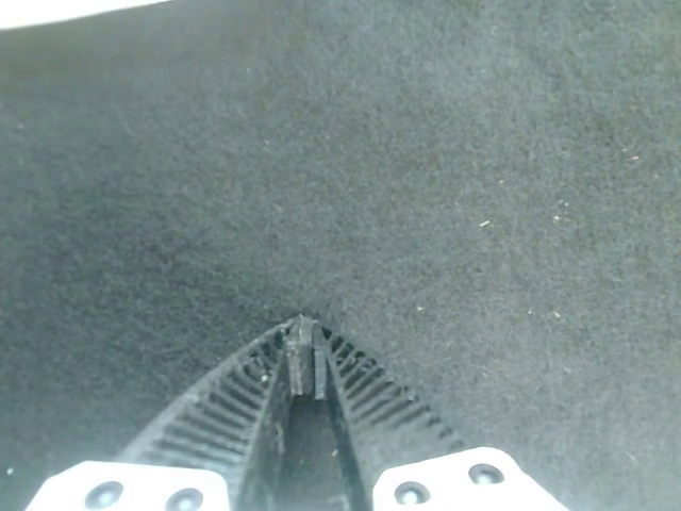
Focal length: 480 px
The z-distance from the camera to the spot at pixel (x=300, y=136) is 13 cm.
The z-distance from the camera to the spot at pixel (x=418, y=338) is 12 cm.
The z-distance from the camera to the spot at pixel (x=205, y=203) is 13 cm.
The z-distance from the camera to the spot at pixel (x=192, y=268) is 13 cm.
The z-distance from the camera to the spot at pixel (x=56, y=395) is 13 cm.
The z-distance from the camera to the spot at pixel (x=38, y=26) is 12 cm.
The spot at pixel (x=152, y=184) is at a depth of 13 cm.
